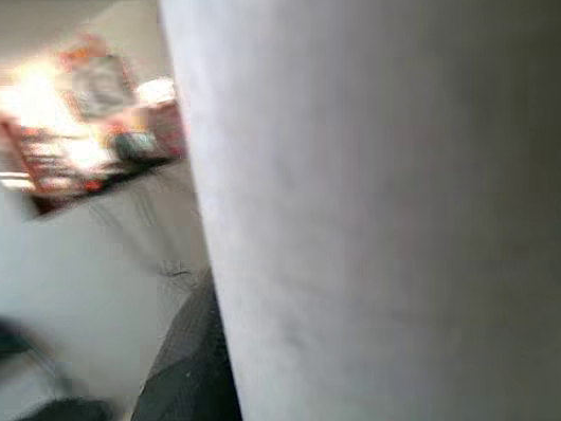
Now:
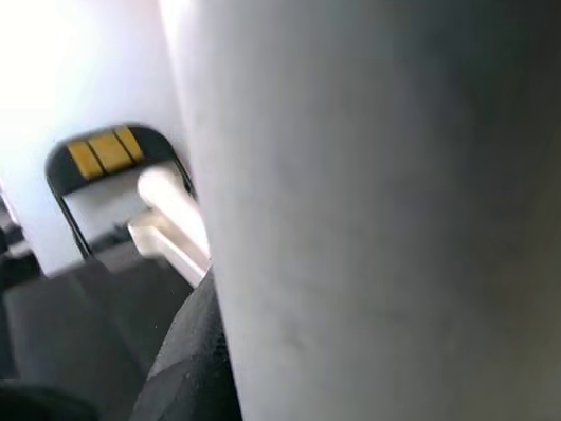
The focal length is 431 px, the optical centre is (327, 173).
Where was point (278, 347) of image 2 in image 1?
moved
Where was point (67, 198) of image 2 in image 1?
out of view
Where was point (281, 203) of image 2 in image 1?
moved
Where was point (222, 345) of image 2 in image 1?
on the gripper
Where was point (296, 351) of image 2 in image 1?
moved
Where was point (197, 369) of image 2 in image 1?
on the gripper
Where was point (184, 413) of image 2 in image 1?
on the gripper
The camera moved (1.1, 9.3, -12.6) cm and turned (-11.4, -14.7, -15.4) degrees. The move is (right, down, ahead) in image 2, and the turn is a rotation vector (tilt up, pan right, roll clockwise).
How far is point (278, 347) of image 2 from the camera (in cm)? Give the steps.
Match in image 1: it moved, so can't triangulate
Depth by eye ≈ 5.9 cm
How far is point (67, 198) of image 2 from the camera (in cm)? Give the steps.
Match in image 1: out of view, so can't triangulate
Depth by eye ≈ 104.2 cm
